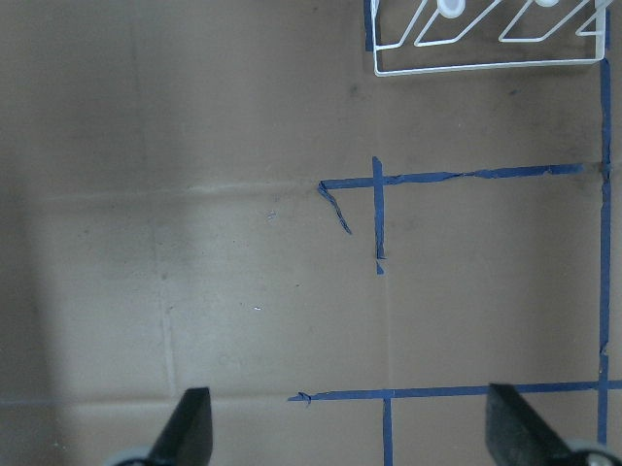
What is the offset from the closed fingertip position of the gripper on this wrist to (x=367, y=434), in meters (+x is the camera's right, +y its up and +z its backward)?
(0.051, -0.175, -0.361)

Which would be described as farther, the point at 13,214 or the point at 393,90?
the point at 13,214

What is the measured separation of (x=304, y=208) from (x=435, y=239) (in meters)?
0.147

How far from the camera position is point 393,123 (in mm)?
480

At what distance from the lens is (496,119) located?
47.4 centimetres

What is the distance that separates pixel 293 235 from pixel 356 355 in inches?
6.07

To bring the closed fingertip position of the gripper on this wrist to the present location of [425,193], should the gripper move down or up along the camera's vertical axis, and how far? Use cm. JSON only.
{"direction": "up", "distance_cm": 10.0}

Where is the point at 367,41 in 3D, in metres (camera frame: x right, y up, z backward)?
(0.057, 0.200, -0.471)

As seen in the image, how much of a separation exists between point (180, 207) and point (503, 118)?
1.182ft

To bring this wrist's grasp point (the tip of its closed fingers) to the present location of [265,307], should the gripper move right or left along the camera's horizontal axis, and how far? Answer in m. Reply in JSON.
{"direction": "left", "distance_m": 0.065}

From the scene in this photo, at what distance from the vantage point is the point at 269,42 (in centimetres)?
47.7

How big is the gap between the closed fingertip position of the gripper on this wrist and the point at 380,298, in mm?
348

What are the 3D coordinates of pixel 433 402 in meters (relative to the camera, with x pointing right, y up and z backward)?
(0.137, -0.192, -0.513)

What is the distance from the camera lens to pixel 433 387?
511 mm

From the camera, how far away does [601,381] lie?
50.0 cm

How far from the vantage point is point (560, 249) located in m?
0.486

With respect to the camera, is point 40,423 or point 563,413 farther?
point 40,423

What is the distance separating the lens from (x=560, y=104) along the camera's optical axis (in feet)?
1.538

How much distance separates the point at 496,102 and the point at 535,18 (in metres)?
0.090

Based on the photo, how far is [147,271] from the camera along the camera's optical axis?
0.512 metres

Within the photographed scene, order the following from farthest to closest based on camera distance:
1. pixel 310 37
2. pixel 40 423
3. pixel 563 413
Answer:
1. pixel 40 423
2. pixel 563 413
3. pixel 310 37

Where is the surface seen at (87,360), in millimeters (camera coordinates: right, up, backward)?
(-264, -150, -529)

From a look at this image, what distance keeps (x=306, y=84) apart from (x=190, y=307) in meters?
0.278

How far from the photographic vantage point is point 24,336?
53.0 centimetres

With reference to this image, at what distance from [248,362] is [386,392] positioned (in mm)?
161

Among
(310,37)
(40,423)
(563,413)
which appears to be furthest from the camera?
(40,423)
